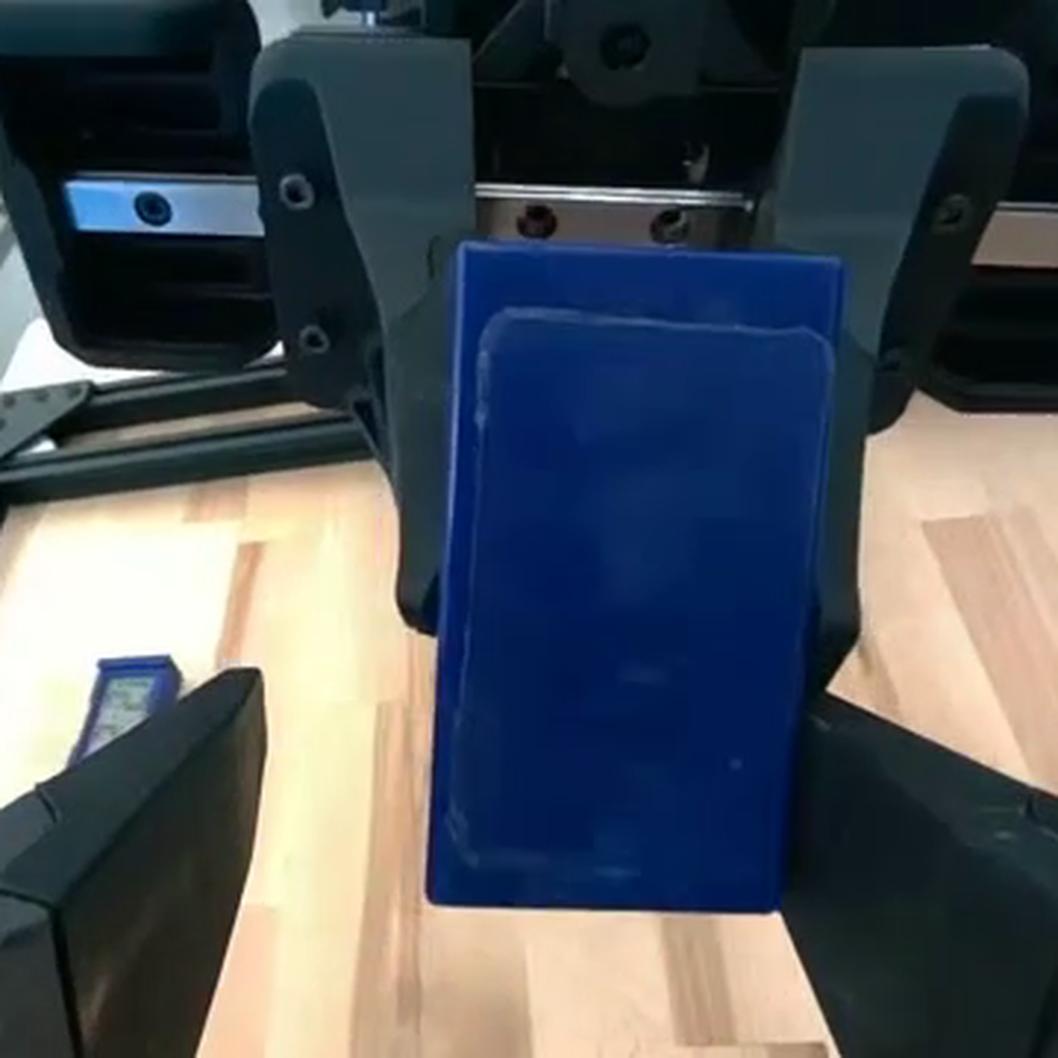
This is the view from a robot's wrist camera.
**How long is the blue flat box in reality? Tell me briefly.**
Best guess, 0.06 m.

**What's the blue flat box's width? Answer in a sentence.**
It's about 0.03 m across.

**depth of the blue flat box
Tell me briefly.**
Maybe 0.08 m.

